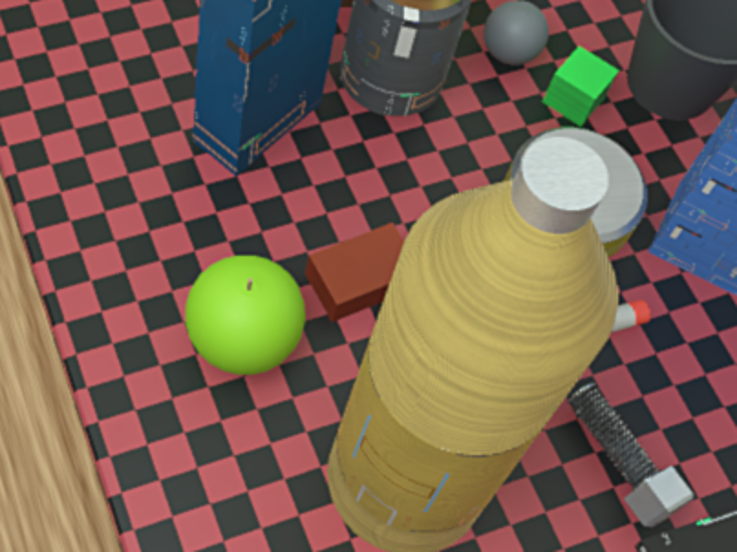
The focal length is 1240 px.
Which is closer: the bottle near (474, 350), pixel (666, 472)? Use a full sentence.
Out of the bottle near (474, 350) and pixel (666, 472), closest to the camera is the bottle near (474, 350).

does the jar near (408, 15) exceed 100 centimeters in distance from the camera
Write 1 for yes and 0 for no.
0

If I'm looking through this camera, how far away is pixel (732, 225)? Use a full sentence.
The distance between the lens and pixel (732, 225) is 74.4 centimeters.

